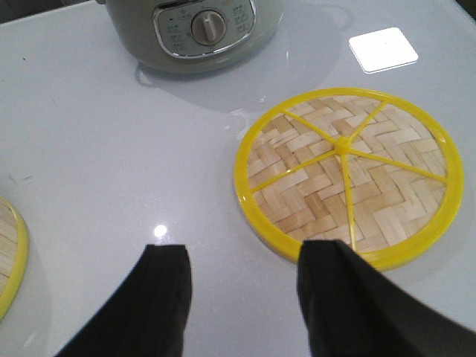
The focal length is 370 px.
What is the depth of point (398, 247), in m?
0.32
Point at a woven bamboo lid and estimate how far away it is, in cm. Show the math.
Pixel: (352, 165)
Edges: (236, 165), (462, 188)
Apparent size = √((462 − 236)² + (188 − 165)²) = 227 px
True size ≈ 21.4 cm
Distance = focal length × true size ÷ apparent size = 370 × 21.4 ÷ 227 = 34.9 cm
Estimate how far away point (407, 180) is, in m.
0.34
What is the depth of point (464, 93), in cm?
42.5
